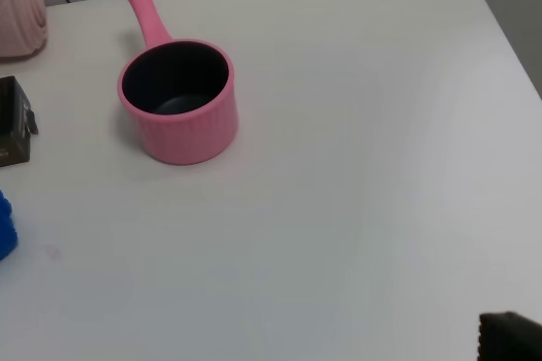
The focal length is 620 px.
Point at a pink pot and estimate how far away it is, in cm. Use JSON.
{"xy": [178, 100], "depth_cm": 48.7}
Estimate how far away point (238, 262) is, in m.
0.40
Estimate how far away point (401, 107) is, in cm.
48.2
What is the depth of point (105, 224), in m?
0.42
